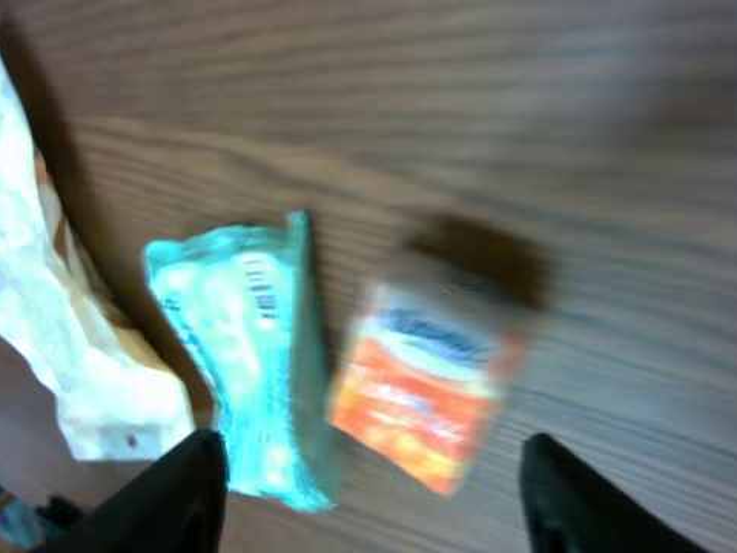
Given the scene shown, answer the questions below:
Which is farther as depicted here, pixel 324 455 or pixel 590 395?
pixel 324 455

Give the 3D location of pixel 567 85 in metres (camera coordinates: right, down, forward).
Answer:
(0.053, -0.050, 0.129)

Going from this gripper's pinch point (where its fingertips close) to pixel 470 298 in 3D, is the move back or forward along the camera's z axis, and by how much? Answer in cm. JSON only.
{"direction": "forward", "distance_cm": 5.3}

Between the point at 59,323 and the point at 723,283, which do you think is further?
the point at 59,323

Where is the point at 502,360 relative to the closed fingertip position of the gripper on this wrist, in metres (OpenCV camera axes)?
(0.035, -0.011, 0.046)

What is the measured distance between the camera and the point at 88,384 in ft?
0.943

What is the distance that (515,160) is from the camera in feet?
0.471

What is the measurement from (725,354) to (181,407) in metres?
0.231

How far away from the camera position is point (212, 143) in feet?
0.652

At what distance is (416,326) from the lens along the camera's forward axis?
0.487ft

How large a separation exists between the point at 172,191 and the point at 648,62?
0.611 feet

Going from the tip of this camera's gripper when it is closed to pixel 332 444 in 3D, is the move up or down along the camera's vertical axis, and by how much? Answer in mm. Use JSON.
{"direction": "down", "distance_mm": 37}

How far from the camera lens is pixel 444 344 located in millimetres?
146

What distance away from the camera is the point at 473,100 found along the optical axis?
0.467 ft

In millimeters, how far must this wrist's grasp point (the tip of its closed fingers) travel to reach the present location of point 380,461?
142

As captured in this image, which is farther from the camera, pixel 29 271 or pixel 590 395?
pixel 29 271

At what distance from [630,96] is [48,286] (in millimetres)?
269

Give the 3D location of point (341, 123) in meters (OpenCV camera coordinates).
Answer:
(-0.009, -0.051, 0.167)

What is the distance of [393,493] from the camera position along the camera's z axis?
23.2 cm

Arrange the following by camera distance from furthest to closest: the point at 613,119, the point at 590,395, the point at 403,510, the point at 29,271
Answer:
the point at 29,271 → the point at 403,510 → the point at 590,395 → the point at 613,119

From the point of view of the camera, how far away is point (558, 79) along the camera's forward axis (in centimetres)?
12.9

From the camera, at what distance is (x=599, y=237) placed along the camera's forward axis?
0.460 ft

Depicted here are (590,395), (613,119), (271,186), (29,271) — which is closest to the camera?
(613,119)

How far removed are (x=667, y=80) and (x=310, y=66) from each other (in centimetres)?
10.5

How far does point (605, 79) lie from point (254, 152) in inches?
4.84

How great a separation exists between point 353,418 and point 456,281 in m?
0.065

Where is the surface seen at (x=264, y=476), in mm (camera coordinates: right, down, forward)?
(-42, 82, 205)
